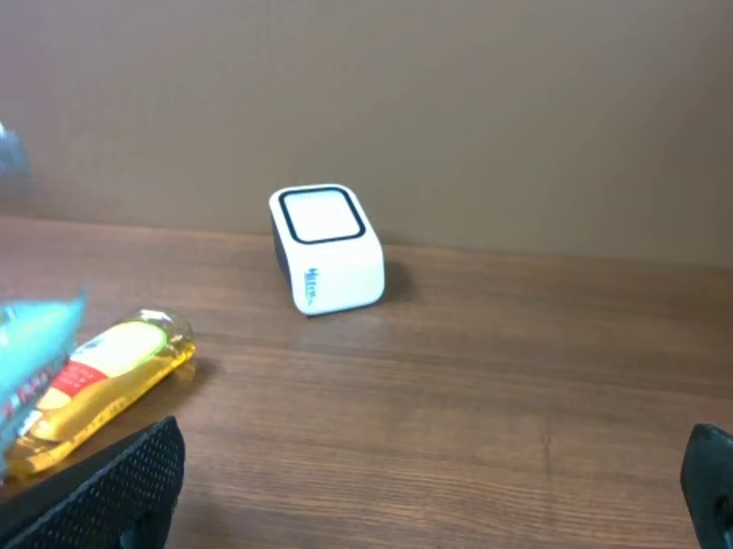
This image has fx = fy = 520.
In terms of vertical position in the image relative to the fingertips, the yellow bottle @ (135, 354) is further up.
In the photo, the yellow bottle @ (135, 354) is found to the left of the gripper.
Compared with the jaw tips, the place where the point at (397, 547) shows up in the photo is lower.
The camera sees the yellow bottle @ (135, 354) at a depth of 35.5 cm.
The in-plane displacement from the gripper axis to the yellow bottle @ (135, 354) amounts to 20.7 cm left and 13.6 cm down.
